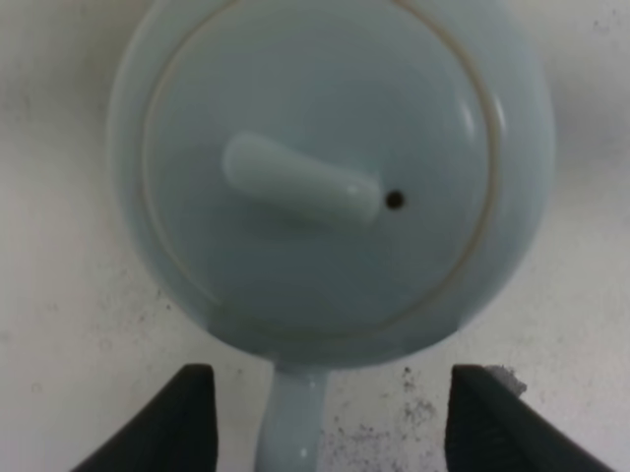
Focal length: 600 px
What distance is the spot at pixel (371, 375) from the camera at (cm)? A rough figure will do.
17
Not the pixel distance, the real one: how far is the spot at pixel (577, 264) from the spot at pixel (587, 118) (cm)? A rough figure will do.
4
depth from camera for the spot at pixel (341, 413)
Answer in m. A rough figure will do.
0.17
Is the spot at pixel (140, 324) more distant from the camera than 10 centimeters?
yes
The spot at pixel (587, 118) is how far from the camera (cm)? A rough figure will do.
15
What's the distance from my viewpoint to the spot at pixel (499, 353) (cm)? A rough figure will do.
16
